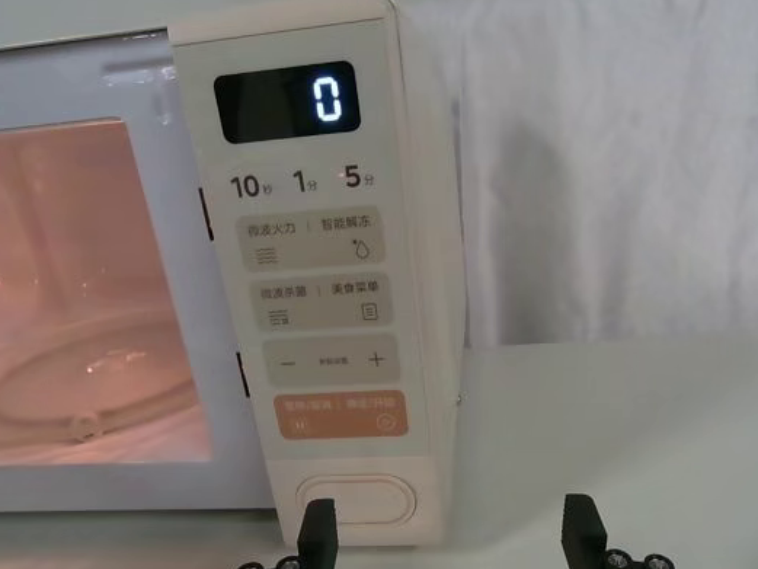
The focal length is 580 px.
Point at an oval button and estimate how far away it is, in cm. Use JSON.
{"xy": [373, 498], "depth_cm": 26.9}
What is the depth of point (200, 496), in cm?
30.8
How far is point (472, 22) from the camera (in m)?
0.500
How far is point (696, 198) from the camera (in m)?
0.538
